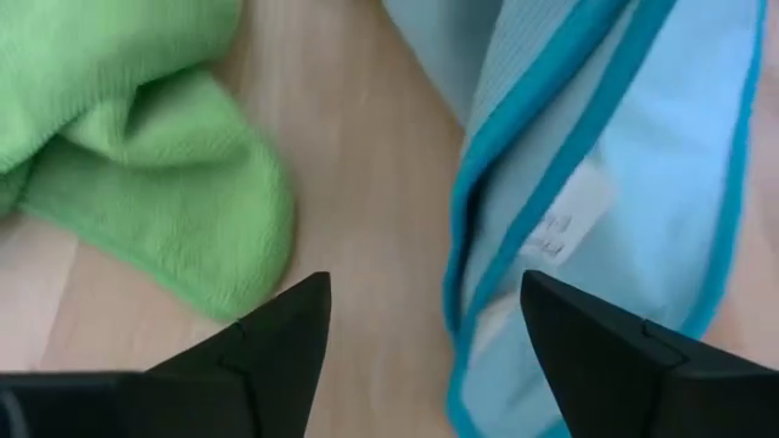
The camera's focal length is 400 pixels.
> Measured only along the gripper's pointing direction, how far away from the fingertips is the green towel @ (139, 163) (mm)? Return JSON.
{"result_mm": 35}
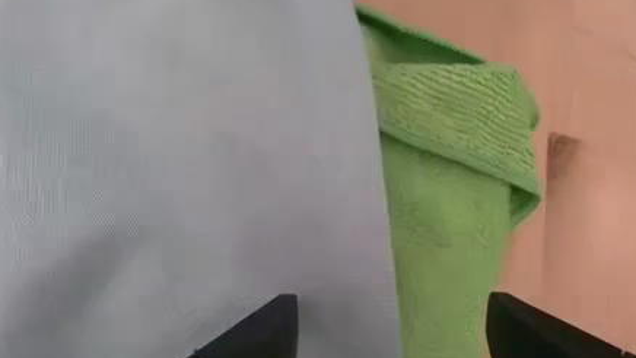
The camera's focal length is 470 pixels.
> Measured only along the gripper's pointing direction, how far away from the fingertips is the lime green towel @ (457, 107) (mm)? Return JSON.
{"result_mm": 50}
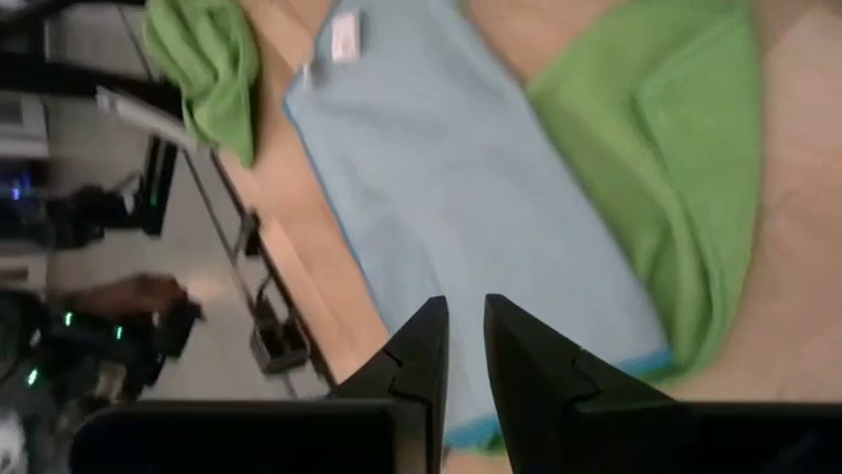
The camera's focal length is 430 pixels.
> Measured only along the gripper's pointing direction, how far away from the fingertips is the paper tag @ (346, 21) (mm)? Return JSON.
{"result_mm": 301}
